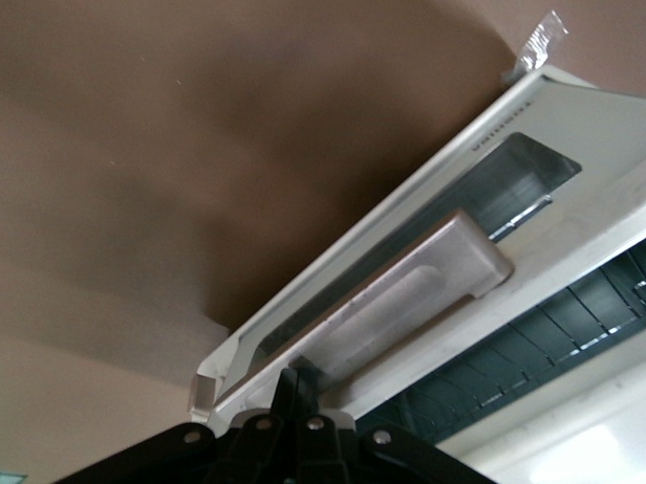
Tell me how far into the scene the silver bar handle at 410,298 sits, measured from the camera. Use millimetres.
144

Tell me how far into the scene the spot at pixel 199,463 sits, measured from the camera. Use millimetres.
96

Tell me how far into the scene the spot at pixel 360,442 sits, measured from the camera. Use millimetres.
105

